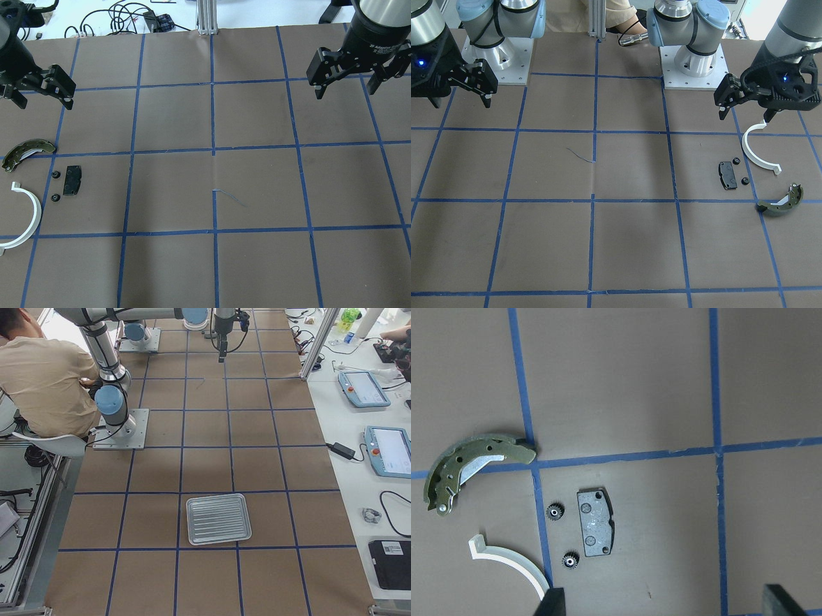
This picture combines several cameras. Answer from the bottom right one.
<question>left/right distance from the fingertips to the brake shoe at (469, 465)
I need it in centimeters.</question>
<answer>Best guess: 22.4 centimeters to the left.</answer>
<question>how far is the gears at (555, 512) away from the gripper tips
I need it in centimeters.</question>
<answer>roughly 29.1 centimeters</answer>
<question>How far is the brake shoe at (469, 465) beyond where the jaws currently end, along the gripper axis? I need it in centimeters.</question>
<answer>Around 25.2 centimeters to go.</answer>
